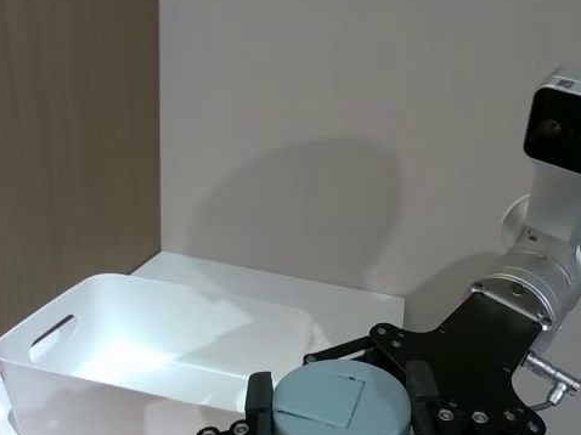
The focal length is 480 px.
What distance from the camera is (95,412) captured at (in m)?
0.453

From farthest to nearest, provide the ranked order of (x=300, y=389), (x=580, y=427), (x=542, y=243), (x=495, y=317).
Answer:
(x=580, y=427) → (x=542, y=243) → (x=495, y=317) → (x=300, y=389)

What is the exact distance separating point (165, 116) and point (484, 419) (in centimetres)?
80.6

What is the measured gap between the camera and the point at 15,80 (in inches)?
22.31

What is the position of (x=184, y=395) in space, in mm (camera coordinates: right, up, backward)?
(-131, -220, -594)

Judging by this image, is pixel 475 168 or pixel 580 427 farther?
pixel 580 427

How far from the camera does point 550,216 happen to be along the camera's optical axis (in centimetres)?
29.2

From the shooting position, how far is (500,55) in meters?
0.683

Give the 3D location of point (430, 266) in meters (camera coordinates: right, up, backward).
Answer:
(0.240, -0.084, -0.805)

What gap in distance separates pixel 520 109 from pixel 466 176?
126 mm

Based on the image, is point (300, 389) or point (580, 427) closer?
point (300, 389)

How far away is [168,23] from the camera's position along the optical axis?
2.662 ft

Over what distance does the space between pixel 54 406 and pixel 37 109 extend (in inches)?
13.87

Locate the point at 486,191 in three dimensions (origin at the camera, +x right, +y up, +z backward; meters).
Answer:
(0.312, 0.042, -0.744)

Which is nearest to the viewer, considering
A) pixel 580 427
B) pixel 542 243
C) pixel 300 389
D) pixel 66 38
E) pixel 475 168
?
pixel 300 389

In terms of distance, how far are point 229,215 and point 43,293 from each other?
33.0 cm

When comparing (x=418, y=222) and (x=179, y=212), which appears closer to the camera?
(x=418, y=222)

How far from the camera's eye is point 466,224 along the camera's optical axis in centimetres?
76.7

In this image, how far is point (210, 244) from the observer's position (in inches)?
35.84

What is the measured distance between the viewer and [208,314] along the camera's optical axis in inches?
24.15

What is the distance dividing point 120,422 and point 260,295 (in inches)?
15.36

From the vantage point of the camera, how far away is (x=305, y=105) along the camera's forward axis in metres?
0.785

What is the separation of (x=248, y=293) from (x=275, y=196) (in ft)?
0.573
